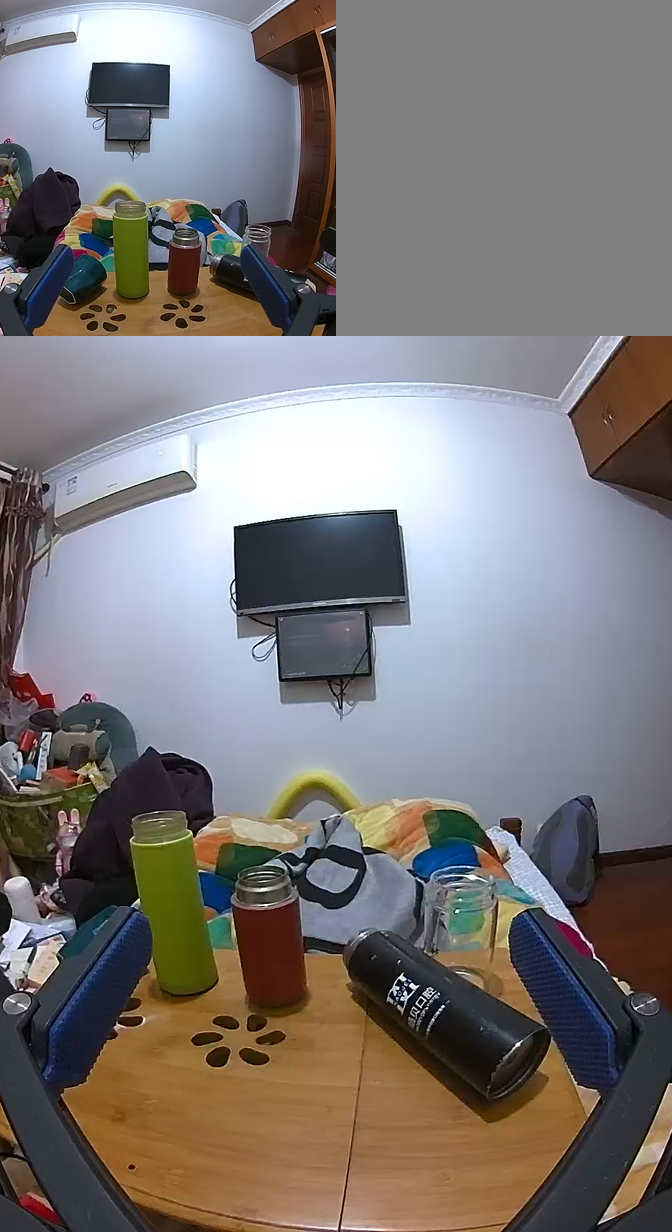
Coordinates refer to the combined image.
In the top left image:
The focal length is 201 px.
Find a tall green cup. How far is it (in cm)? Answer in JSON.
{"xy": [131, 249], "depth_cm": 32.7}
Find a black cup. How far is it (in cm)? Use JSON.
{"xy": [226, 266], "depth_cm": 36.8}
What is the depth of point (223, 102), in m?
1.860
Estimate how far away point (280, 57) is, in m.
1.579
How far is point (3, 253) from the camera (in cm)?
73.8
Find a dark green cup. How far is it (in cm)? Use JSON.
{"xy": [82, 278], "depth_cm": 30.9}
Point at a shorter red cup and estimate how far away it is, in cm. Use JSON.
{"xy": [184, 262], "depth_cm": 33.8}
